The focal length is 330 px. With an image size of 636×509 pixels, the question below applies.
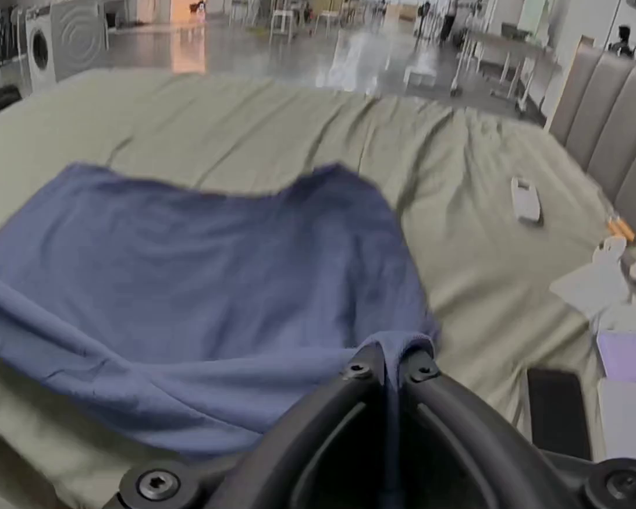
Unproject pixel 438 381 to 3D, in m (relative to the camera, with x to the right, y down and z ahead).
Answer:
(0.031, 0.036, 0.082)

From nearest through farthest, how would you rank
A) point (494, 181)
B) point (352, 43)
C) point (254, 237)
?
point (254, 237)
point (494, 181)
point (352, 43)

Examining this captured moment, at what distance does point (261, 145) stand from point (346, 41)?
500.0 cm

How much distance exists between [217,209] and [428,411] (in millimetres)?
448

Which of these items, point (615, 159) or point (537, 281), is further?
point (615, 159)

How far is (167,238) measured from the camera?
1.412 ft

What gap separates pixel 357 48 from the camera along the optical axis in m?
4.22

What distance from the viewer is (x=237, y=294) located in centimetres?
37.6

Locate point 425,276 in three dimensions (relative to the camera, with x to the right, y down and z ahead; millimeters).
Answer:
(136, 29, 405)

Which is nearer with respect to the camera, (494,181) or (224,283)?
(224,283)

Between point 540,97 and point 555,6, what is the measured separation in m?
1.21

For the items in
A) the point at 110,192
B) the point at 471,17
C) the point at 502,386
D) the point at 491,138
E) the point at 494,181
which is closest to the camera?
the point at 502,386

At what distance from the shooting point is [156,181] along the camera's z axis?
512mm

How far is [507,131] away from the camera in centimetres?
82.6

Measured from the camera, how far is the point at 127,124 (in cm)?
69.6

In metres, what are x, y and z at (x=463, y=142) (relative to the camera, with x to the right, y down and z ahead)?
(0.354, -0.276, 0.725)

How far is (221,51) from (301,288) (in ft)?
14.21

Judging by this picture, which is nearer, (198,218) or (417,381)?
(417,381)

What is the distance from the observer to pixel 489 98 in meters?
2.91

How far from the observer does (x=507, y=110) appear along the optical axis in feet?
8.73

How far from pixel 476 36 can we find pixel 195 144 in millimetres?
3122

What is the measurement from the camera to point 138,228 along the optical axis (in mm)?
440

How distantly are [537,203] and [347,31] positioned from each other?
630.8cm
